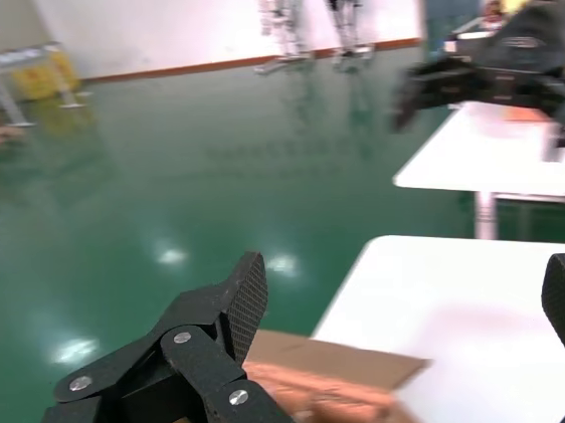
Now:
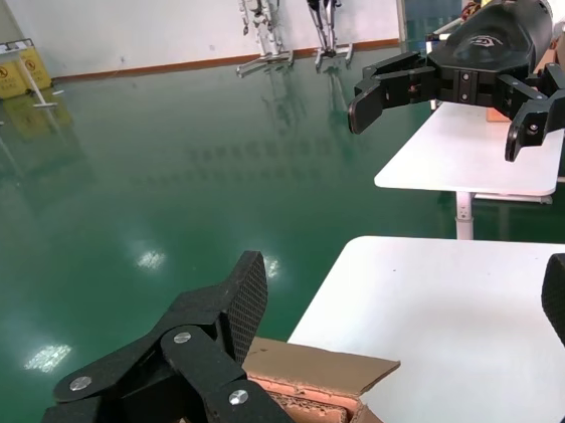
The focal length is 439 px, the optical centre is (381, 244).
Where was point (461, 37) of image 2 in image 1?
[499, 38]
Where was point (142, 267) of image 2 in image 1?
[161, 265]
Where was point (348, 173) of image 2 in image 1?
[366, 172]
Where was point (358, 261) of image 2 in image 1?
[379, 260]
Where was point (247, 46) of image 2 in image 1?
[267, 47]
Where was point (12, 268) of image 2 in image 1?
[42, 264]
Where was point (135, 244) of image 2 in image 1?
[155, 242]
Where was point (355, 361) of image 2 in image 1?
[384, 358]
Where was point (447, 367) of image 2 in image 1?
[471, 366]
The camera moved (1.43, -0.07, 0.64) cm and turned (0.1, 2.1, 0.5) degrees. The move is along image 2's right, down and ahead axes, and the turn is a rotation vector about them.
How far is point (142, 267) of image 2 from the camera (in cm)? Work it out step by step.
Same point in image 1: (161, 265)
Lens distortion: small
With the camera's turn undone = (161, 265) rotated by (-0.1, -2.1, -0.5) degrees = (141, 268)
Shift in x = 141 - 142 = -1 px, too small to triangulate
Depth by eye: about 258.5 cm
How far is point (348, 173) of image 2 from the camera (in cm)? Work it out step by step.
Same point in image 1: (366, 172)
Lens distortion: small
With the camera's turn undone = (366, 172) rotated by (-0.1, -2.1, -0.5) degrees = (349, 173)
Shift in x = 349 - 348 = 1 px, too small to triangulate
Depth by eye: about 344.1 cm
